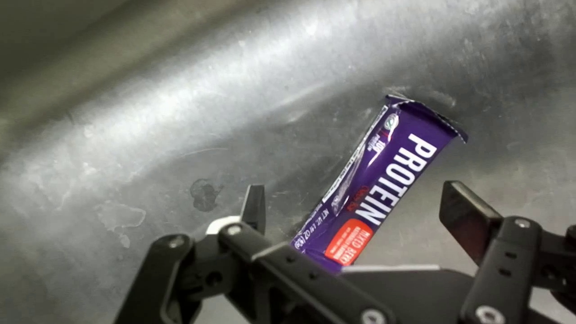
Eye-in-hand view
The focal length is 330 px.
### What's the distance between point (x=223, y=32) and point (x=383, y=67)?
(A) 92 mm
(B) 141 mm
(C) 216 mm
A

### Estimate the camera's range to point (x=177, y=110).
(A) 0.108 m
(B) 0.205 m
B

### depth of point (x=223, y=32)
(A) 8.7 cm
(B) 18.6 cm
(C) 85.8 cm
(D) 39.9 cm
B

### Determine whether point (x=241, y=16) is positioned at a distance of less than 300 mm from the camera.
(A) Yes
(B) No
A

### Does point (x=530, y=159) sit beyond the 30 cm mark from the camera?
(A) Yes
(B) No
B

